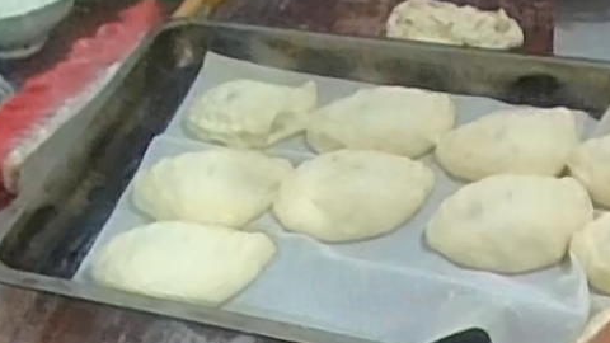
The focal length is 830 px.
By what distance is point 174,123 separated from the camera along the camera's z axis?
2.606 feet

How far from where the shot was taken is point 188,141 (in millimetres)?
775

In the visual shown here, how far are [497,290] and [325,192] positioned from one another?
0.538ft

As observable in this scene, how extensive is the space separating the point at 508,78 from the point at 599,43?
5.018 ft

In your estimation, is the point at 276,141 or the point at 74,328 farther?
the point at 276,141

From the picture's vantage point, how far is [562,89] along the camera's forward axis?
787 millimetres

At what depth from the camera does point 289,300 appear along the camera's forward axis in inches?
24.31

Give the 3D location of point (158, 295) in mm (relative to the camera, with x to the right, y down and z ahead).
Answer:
(-108, 91, 610)

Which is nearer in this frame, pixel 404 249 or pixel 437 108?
pixel 404 249

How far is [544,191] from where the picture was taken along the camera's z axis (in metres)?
0.673

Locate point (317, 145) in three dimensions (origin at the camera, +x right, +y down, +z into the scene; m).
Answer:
(0.011, -0.024, 0.762)

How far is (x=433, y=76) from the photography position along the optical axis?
822 mm

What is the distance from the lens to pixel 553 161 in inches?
28.23

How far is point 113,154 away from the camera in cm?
75.2

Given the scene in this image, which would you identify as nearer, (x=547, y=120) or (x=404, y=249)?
(x=404, y=249)

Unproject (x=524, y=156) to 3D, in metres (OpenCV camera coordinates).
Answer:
(0.189, -0.013, 0.713)

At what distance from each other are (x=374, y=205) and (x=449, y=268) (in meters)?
0.092

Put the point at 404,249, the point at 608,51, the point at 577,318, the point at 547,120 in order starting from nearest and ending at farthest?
1. the point at 577,318
2. the point at 404,249
3. the point at 547,120
4. the point at 608,51

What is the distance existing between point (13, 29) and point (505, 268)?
0.539 m

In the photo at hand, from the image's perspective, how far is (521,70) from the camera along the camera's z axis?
0.785 m

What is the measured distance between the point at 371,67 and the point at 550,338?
0.349 meters

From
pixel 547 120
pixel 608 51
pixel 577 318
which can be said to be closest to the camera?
pixel 577 318

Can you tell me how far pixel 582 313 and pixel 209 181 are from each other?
30.3 cm
